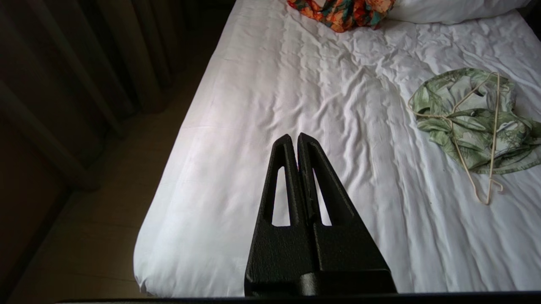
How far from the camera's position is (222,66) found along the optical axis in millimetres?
832

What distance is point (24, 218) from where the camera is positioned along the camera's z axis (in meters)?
1.09

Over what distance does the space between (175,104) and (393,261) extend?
4.423ft

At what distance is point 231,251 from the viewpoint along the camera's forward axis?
1.665 feet

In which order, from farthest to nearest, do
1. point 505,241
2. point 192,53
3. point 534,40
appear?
point 192,53
point 534,40
point 505,241

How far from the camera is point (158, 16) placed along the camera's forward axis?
142.0cm

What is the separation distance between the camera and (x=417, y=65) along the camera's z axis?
884mm

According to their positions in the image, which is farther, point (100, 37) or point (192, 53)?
point (192, 53)

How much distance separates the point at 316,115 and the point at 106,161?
1.13 metres

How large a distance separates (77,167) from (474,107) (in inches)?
58.46

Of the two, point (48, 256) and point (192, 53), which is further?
point (192, 53)

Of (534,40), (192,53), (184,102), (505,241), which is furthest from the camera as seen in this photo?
(192,53)

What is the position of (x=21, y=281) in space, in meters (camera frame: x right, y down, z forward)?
(-0.931, 0.470, 1.011)

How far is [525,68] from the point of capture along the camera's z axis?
0.88 metres

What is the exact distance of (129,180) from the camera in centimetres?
127.0

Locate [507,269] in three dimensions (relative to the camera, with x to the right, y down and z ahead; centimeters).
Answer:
(45.6, 21.9, 51.7)

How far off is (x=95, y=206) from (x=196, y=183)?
34.98 inches

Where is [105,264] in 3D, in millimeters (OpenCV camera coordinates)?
(-656, 431, 1067)

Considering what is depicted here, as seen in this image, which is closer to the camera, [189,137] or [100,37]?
[189,137]

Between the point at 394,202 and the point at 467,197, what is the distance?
17.3 centimetres

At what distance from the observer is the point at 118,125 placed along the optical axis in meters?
1.32

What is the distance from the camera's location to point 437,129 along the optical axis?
679 mm

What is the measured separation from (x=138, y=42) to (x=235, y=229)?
38.86 inches
